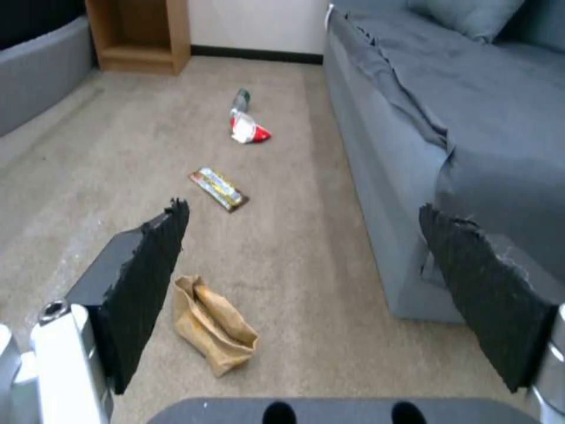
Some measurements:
camera to pixel (21, 259) distance pls
Round it. 25 inches.
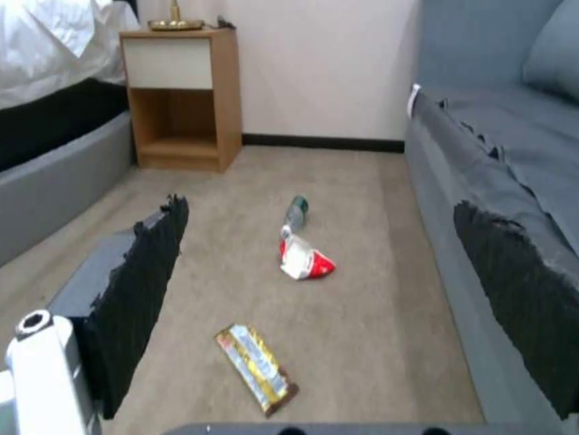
camera to pixel (349, 217) distance pls
Round it. 45 inches.
